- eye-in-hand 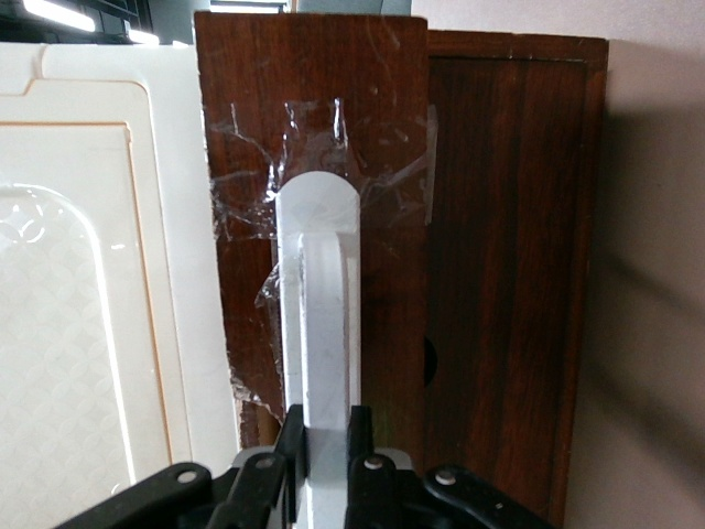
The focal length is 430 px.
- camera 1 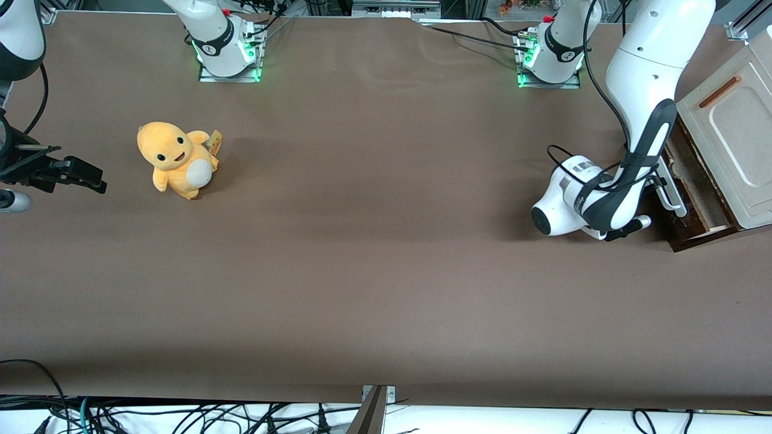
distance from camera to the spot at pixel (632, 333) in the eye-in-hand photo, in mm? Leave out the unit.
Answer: 220
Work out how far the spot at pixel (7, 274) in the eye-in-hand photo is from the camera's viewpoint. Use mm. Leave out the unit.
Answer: 228
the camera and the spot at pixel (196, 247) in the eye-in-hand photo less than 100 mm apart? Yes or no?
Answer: No
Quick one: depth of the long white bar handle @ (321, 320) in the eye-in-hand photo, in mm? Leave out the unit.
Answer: 130
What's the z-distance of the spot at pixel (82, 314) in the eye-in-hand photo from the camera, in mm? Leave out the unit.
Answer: 236
